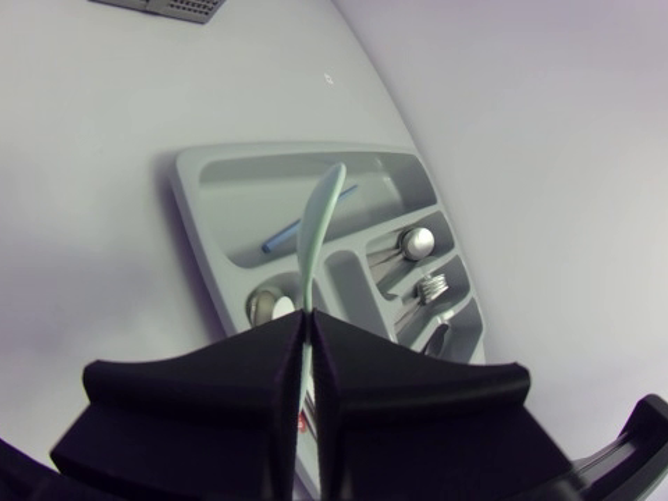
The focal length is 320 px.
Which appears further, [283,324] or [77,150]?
[77,150]

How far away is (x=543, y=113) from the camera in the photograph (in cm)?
48.3

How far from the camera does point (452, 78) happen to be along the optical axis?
573 millimetres

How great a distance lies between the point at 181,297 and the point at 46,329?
87 mm

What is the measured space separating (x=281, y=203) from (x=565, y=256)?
57.4 cm

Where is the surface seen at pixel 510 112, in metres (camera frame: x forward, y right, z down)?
(0.524, 0.362, -0.272)

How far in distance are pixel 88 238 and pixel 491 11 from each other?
775 mm

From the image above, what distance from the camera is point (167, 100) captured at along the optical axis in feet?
0.671

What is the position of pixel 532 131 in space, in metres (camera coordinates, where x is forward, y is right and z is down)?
(0.507, 0.400, -0.228)

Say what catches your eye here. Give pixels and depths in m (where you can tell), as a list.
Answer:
- pale green spoon [322,223]
- organizer [206,188]
- metal spoon [415,244]: 0.404 m

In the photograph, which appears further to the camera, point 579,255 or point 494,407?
point 579,255

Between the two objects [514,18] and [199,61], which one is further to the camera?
[514,18]

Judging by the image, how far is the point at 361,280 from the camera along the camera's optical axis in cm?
25.0

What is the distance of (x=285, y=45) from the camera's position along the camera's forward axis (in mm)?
378

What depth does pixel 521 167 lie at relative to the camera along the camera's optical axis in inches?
21.22

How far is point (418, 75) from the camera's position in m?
0.614

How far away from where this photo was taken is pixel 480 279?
63.1 cm

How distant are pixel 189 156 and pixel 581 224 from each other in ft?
2.160
